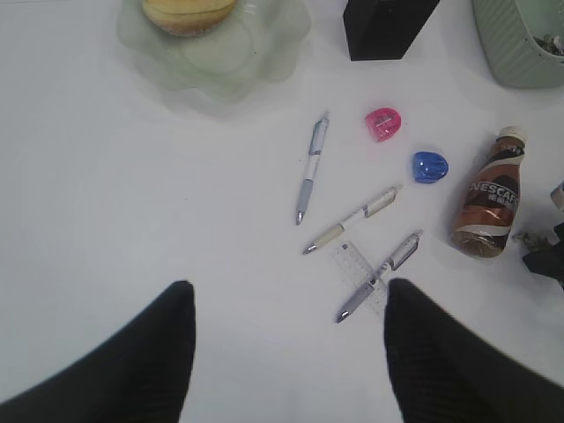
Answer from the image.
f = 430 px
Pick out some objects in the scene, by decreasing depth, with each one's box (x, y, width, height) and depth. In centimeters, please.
- green glass bowl: [117, 0, 194, 100], 55.1 cm
- green container: [473, 0, 91, 88], 53.5 cm
- pink pencil sharpener: [366, 108, 36, 34], 53.0 cm
- pen: [296, 112, 34, 114], 52.5 cm
- pen: [303, 185, 100, 70], 51.2 cm
- black box: [343, 0, 97, 61], 50.7 cm
- pen: [336, 231, 87, 92], 49.9 cm
- clear plastic ruler: [330, 241, 58, 78], 49.0 cm
- brown Nescafe bottle: [452, 127, 75, 130], 46.6 cm

